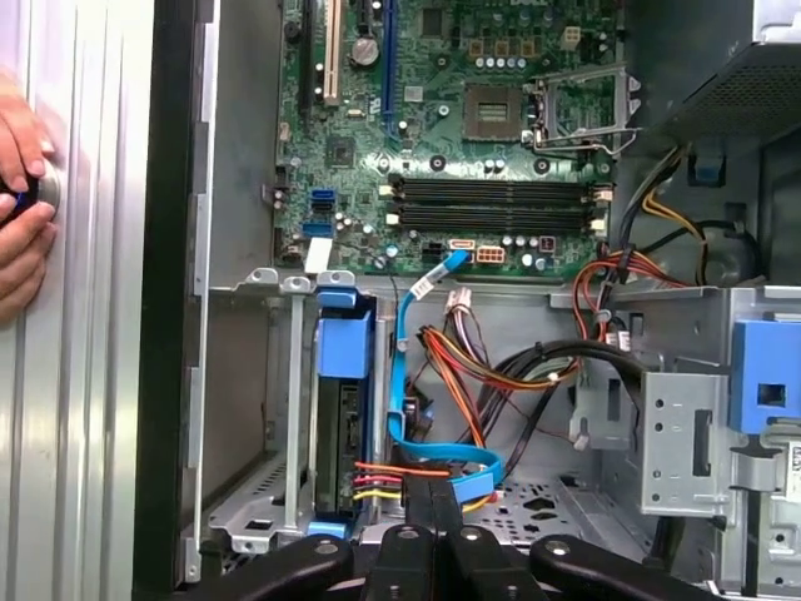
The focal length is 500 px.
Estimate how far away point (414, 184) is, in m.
0.356
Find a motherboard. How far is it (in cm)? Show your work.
Pixel: (446, 125)
Opposite edges: (280, 131), (606, 140)
Span in pixels = sqrt((606 - 280)**2 + (140 - 131)**2) = 326 px
Actual span ~ 23.6 cm
Distance from the camera = focal length * actual span / span in pixels = 500 * 23.6 / 326 = 36.2 cm
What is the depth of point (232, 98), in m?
0.294
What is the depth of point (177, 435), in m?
0.213
